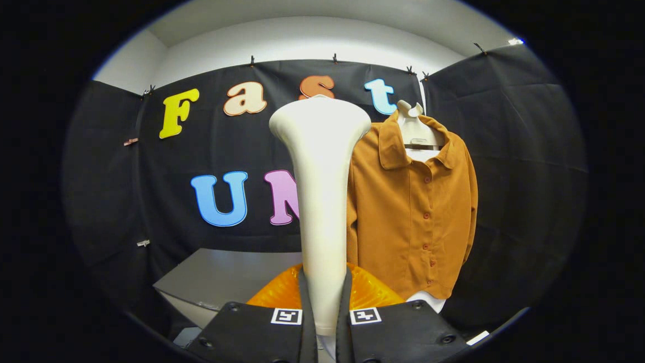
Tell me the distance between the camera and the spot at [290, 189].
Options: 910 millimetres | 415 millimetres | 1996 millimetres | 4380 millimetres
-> 910 millimetres
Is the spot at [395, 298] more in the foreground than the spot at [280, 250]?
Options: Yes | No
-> Yes
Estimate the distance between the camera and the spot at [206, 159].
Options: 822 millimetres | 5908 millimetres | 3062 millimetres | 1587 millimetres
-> 822 millimetres
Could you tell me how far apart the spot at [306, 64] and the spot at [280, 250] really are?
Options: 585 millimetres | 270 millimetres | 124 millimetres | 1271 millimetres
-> 1271 millimetres
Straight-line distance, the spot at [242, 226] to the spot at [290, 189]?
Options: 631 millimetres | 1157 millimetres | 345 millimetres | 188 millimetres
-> 345 millimetres
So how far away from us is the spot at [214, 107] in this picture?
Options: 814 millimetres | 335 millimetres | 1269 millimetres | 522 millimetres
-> 814 millimetres
